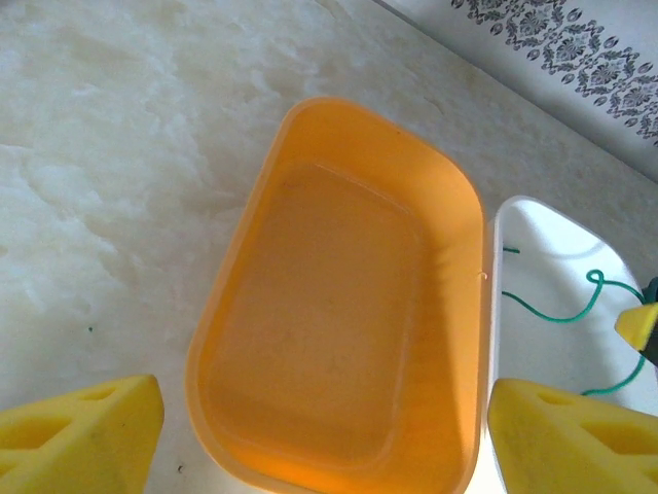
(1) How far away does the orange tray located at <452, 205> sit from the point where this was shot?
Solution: 31.6 cm
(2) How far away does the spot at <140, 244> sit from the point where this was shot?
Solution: 25.1 cm
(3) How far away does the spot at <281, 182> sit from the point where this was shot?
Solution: 30.9 cm
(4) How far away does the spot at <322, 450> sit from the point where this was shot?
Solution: 24.4 cm
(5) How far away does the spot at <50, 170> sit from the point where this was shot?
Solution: 24.6 cm
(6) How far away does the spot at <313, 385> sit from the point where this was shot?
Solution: 25.7 cm
